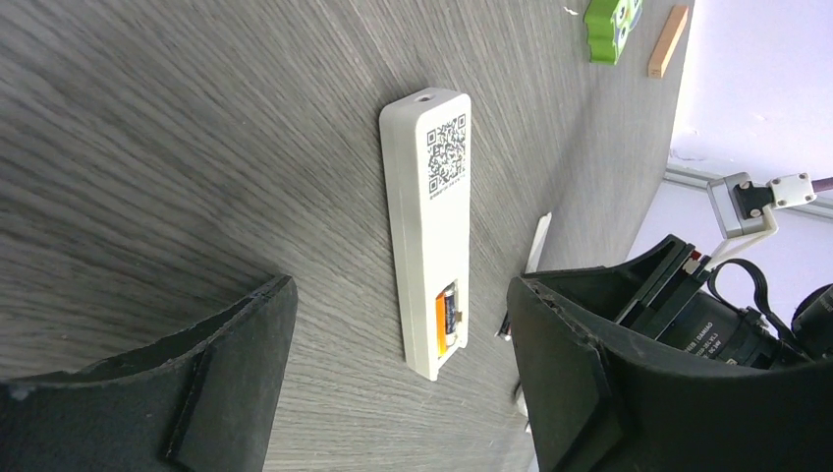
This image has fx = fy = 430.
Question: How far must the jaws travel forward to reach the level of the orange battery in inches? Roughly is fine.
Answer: 1

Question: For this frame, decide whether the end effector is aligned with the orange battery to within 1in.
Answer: nope

